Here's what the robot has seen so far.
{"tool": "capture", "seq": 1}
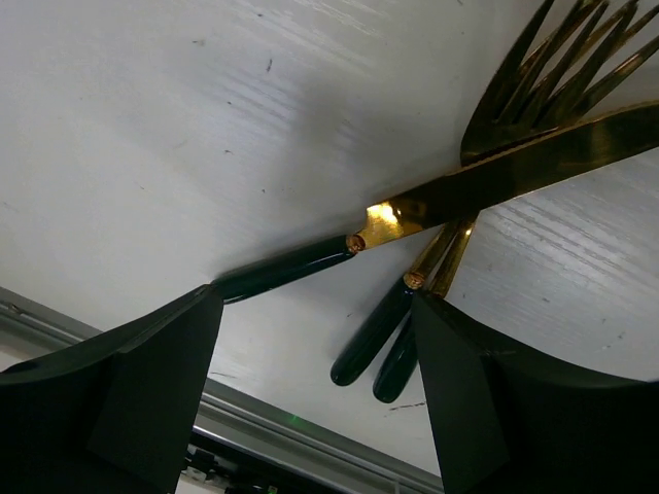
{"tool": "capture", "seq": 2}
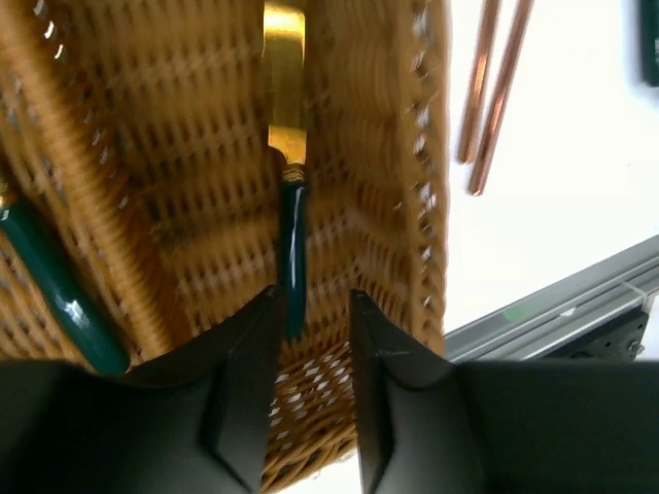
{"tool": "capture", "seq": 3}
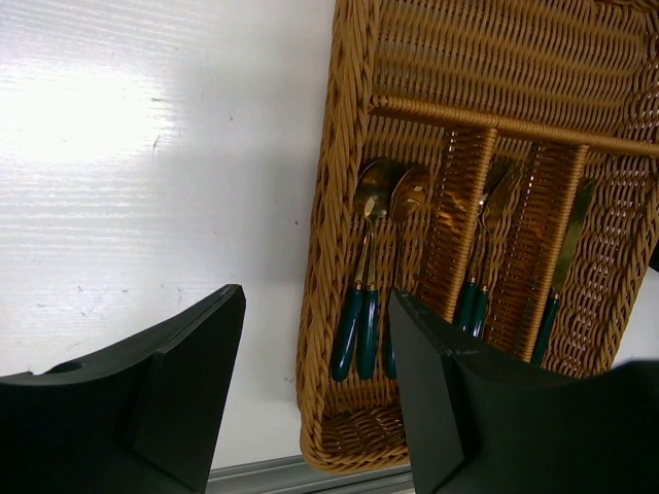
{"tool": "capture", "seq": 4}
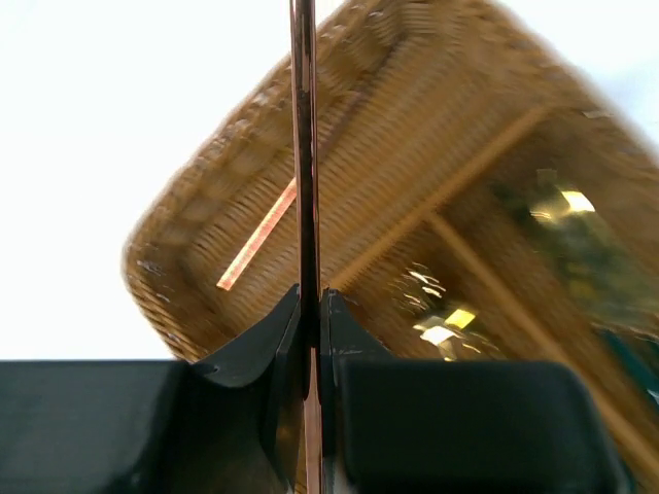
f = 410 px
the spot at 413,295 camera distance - 283 mm
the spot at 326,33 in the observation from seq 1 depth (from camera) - 118 mm
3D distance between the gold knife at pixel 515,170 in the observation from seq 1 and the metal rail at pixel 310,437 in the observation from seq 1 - 262 mm
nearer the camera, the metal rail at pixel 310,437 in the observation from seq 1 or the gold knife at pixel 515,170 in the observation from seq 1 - The gold knife
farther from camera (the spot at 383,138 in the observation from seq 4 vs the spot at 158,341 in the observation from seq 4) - The spot at 158,341 in the observation from seq 4
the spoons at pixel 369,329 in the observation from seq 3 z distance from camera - 328 mm
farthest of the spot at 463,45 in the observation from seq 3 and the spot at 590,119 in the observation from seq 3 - The spot at 590,119 in the observation from seq 3
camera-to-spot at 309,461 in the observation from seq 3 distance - 294 mm
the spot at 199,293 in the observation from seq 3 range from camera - 294 mm
